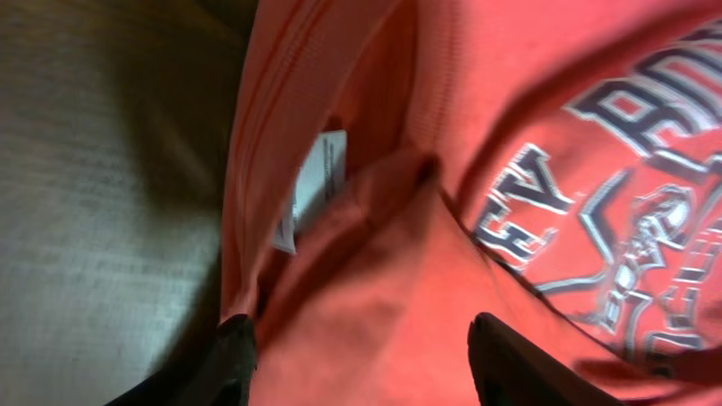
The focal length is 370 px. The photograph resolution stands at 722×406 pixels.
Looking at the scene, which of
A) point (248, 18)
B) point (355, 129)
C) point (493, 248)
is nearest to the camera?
point (248, 18)

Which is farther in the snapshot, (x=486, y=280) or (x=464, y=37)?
(x=486, y=280)

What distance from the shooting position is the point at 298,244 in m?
0.12

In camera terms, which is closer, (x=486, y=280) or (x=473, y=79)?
(x=473, y=79)

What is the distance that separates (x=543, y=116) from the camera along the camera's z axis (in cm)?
13.9

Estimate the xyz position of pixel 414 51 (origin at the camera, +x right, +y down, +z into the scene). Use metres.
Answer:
(0.017, -0.052, 0.125)

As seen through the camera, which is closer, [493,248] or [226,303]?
[226,303]

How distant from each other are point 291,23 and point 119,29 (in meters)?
0.04

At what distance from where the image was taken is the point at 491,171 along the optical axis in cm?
14.5

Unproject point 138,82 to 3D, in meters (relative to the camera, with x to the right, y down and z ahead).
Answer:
(-0.061, -0.033, 0.098)

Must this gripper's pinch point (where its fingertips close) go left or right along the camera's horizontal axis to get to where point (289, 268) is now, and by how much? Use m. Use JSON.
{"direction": "left", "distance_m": 0.024}

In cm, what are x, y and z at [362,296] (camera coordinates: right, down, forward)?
(0.0, 3.4, 13.4)

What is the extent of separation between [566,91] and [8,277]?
7.52 inches

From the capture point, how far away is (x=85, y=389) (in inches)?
4.55

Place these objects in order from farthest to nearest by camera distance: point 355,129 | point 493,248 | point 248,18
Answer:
point 493,248 → point 355,129 → point 248,18

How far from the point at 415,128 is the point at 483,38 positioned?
4.1 cm

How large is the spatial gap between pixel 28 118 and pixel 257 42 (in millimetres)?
61

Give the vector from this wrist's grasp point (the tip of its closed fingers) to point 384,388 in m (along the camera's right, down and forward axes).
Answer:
(0.010, 0.047, 0.064)

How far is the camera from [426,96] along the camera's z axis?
0.13 metres

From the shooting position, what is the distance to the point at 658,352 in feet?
0.84

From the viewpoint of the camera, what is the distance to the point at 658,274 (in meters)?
0.23

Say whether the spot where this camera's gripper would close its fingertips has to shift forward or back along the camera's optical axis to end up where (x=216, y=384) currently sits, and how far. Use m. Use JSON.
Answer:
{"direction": "back", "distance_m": 0.024}

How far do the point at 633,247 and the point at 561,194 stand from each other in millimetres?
91

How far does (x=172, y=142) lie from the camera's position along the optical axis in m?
0.10

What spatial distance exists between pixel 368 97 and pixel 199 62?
2.07 inches

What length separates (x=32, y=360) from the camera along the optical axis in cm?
10.7

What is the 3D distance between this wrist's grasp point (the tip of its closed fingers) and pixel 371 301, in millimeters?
41
